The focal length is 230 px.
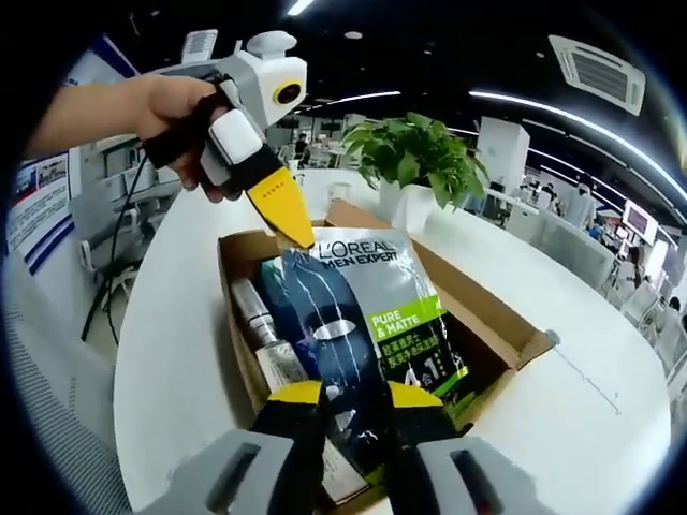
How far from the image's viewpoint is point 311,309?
0.119 metres

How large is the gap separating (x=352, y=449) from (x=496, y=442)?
170mm

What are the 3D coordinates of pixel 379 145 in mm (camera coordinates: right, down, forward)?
(61, -312, 472)

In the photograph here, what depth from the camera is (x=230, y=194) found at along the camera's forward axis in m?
0.137

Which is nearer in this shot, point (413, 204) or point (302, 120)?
point (413, 204)

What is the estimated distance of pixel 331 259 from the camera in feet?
0.454

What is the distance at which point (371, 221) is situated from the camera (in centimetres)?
37.1

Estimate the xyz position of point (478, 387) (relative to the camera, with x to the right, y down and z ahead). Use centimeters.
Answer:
(9.4, 8.5, 13.8)

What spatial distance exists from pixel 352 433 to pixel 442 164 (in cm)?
54.6

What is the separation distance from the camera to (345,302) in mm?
130

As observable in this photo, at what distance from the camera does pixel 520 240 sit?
0.744m

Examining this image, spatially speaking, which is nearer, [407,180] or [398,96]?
[407,180]

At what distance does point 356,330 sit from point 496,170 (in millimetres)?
5652

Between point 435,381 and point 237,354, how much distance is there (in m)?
0.121

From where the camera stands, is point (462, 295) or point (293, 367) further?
point (462, 295)

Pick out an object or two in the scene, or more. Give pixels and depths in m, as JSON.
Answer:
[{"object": "box", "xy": [505, 333], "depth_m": 0.249}]

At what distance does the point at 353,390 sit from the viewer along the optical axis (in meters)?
0.106

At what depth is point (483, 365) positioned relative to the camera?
0.471 feet
